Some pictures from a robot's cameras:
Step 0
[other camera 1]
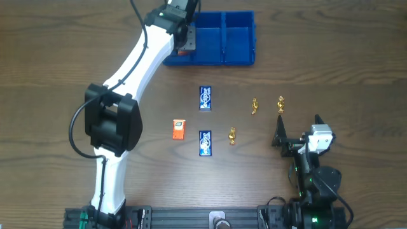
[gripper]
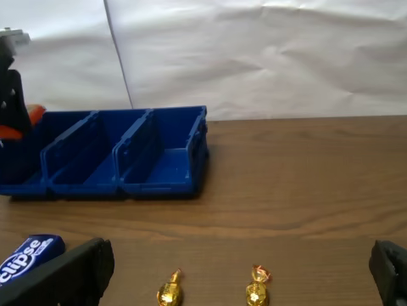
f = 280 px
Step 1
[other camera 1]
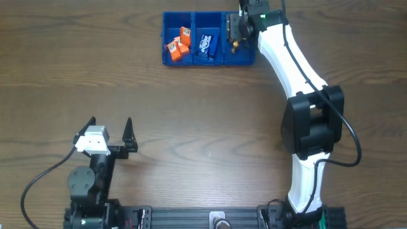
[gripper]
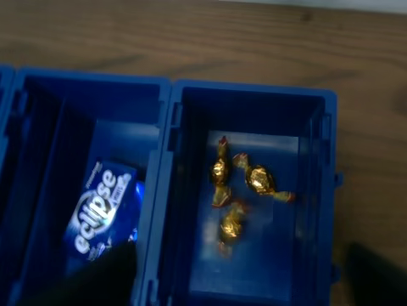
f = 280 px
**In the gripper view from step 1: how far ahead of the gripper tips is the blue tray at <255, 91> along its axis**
I'd say 3.8 inches.

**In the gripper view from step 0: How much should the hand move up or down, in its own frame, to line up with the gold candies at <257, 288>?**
Estimate: 6.1 inches down.

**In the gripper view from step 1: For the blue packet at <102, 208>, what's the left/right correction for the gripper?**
Roughly 4.2 inches to the left for the blue packet at <102, 208>.

